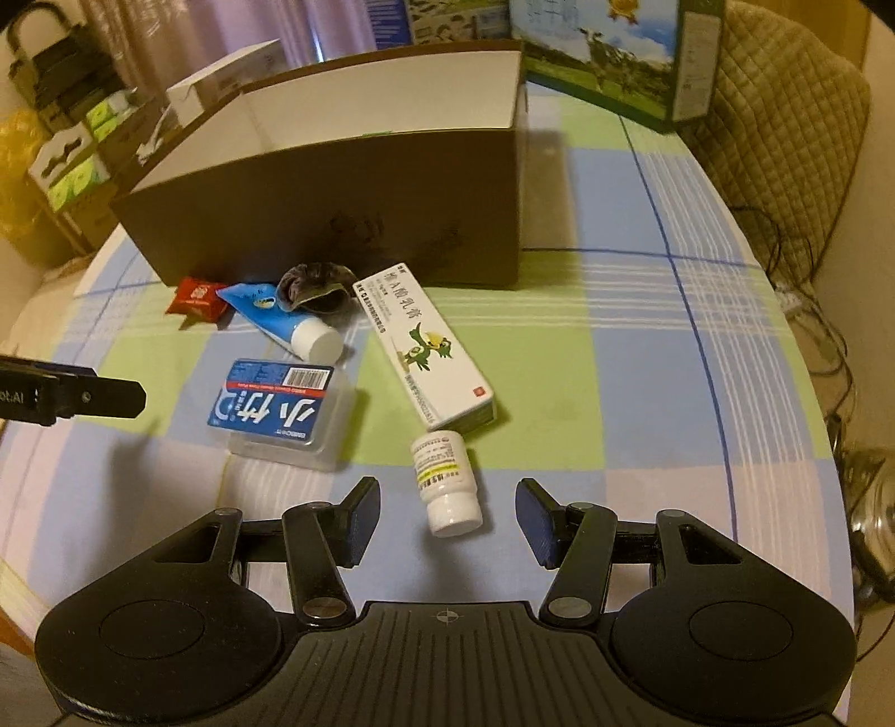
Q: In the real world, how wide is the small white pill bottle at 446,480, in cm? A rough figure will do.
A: My estimate is 3 cm.
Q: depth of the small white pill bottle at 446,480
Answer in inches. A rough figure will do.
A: It's roughly 8 in from the lens.
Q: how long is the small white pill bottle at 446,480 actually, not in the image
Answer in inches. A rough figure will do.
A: Approximately 2 in.
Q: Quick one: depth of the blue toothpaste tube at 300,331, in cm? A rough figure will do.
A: 25 cm or so.
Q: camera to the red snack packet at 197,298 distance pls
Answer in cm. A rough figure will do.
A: I'd say 30 cm.
